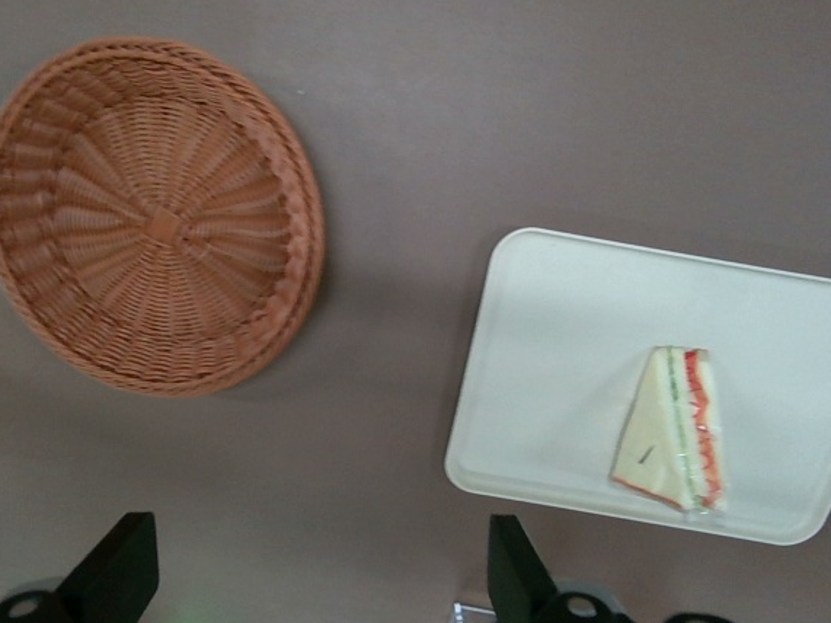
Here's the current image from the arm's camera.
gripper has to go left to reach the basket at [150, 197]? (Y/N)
Y
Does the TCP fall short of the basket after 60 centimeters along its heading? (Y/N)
N
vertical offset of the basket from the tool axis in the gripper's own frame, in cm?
up: 12.0
